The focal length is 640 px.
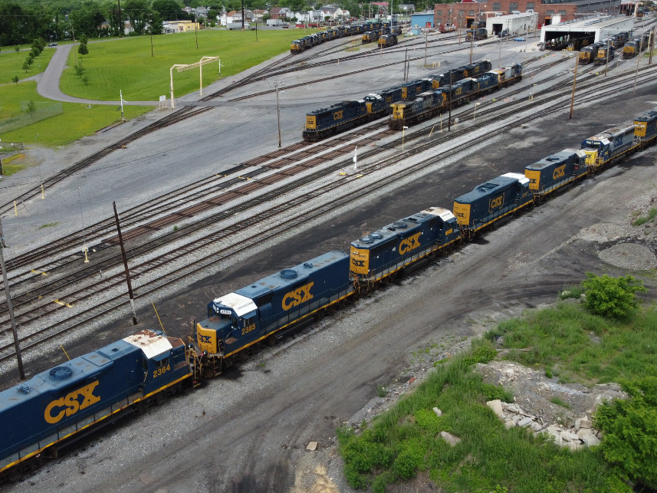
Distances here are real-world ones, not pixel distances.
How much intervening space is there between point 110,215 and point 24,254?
8.72 m

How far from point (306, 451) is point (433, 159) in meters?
42.7

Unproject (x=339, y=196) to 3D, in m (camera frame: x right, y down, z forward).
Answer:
(0.90, -4.22, 54.55)

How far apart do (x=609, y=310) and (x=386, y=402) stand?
13.8 metres

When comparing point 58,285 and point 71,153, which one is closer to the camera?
point 58,285

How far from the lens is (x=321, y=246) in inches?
1774

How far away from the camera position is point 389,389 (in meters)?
29.8

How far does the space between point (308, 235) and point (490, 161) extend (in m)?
24.4

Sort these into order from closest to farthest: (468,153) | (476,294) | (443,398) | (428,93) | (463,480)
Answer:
(463,480) → (443,398) → (476,294) → (468,153) → (428,93)

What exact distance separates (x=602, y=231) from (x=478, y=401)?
25487 millimetres

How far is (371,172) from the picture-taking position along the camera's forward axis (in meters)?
60.7

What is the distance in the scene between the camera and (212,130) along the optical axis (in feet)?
259

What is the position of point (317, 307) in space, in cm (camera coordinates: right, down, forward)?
(-60, 337, 3523)

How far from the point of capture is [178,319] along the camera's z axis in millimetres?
36096

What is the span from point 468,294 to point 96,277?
23.7m

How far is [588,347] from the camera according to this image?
31341mm

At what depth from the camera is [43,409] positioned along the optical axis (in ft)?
80.4

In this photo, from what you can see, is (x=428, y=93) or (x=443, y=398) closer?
(x=443, y=398)

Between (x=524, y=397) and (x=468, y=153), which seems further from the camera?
(x=468, y=153)

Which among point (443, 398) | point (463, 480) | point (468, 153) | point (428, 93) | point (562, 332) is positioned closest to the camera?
point (463, 480)

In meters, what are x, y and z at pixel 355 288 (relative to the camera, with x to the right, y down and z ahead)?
(1.55, 2.46, 37.39)

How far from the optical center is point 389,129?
75.3 metres

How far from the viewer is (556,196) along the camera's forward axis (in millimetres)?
54060
